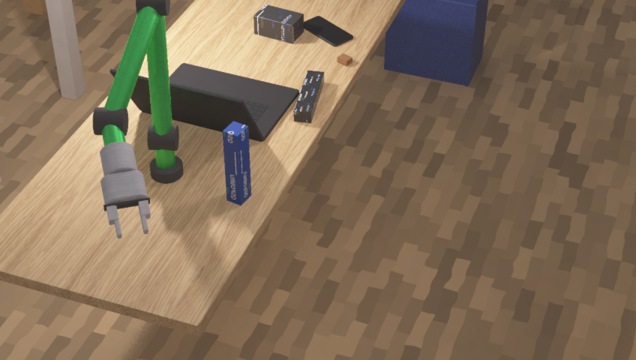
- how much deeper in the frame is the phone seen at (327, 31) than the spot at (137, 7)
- About 79 centimeters
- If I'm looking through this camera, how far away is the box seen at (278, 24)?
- About 322 centimeters
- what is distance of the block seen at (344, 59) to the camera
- About 315 centimeters
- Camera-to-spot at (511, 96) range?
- About 429 centimeters
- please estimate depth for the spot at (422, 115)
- About 419 centimeters
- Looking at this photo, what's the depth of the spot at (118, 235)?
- About 234 centimeters
